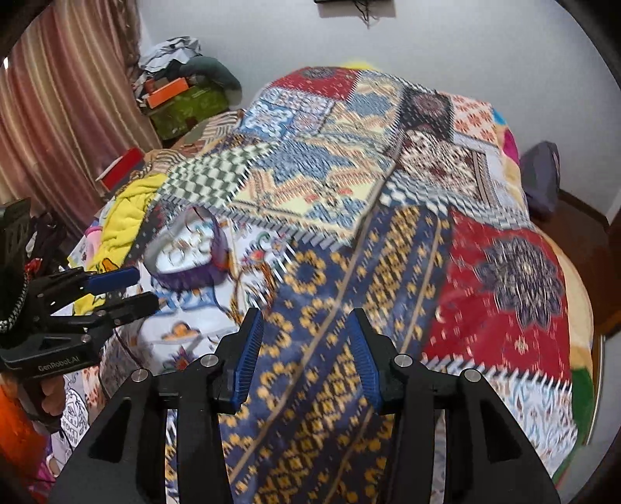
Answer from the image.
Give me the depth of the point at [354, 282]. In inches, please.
8.5 inches.

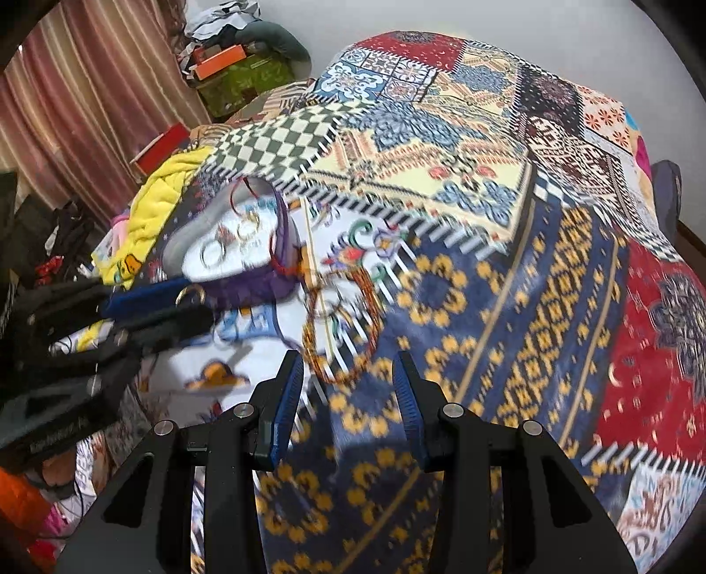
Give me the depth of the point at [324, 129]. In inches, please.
8.8 inches.

